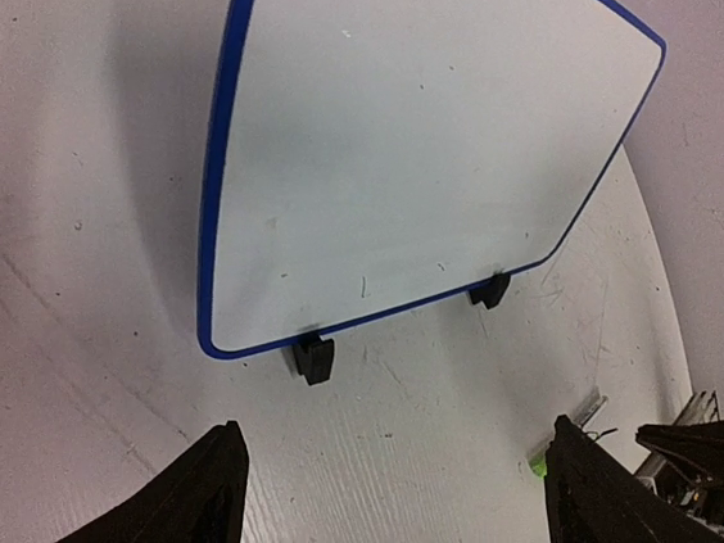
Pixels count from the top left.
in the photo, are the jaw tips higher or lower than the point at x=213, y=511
Higher.
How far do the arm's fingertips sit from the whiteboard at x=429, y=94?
About 12.7 cm.
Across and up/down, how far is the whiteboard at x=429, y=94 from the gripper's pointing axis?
1.1 cm to the right; 6.3 cm up.
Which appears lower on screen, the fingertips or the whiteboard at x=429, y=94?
The fingertips.
